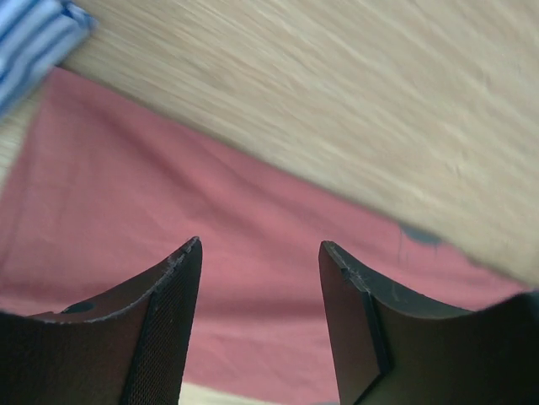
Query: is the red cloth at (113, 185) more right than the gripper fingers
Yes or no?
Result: No.
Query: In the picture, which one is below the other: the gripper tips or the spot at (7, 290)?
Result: The spot at (7, 290).
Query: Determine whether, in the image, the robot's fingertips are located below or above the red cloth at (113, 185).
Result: Below.
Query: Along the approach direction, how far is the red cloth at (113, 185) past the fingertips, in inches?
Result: 3
